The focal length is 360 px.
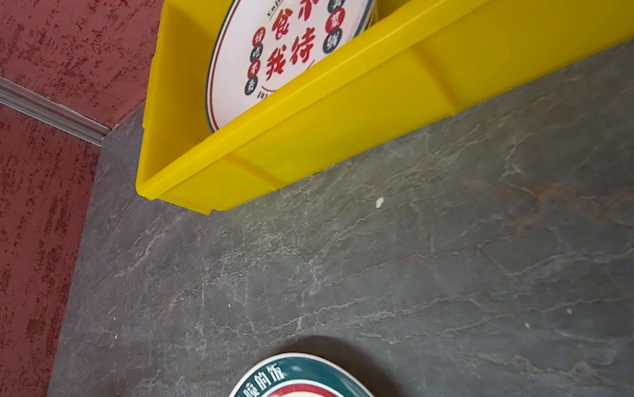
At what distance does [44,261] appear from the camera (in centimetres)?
63.8

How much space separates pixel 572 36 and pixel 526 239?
0.095m

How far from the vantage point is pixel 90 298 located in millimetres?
548

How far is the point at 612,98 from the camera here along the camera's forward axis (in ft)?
0.716

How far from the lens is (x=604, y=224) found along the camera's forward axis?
201 millimetres

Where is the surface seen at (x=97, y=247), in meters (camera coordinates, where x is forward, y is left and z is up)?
(0.594, 0.407, -0.082)

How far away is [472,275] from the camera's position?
0.225 m

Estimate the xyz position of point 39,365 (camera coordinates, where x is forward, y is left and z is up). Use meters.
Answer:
(0.590, 0.548, -0.305)

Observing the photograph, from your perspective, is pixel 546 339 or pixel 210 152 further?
pixel 210 152

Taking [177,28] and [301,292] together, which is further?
[177,28]

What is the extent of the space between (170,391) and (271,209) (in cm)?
21.8

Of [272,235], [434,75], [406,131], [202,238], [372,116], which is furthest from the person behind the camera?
[202,238]

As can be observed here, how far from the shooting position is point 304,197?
0.322 m

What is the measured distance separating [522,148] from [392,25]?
0.106 m

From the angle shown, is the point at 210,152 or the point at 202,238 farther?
the point at 202,238

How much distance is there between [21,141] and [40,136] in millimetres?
40

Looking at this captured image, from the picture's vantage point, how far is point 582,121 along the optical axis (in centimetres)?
22.2

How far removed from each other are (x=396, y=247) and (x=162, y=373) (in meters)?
0.295

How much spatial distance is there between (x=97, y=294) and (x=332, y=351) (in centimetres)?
46.9

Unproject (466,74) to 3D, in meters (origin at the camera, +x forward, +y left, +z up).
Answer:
(0.225, -0.078, 0.062)

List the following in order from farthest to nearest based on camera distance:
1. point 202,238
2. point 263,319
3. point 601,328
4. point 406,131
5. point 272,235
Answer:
point 202,238 > point 272,235 > point 263,319 > point 406,131 > point 601,328

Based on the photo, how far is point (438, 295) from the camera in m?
0.232

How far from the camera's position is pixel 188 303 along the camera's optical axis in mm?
377
